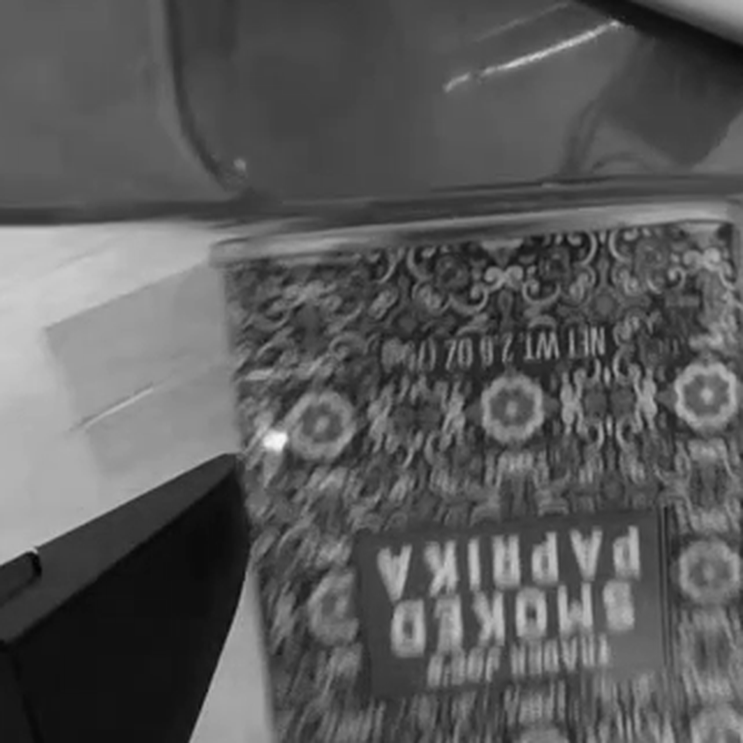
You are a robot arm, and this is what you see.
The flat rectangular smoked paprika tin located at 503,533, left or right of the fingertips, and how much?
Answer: 0.005 m left or so.
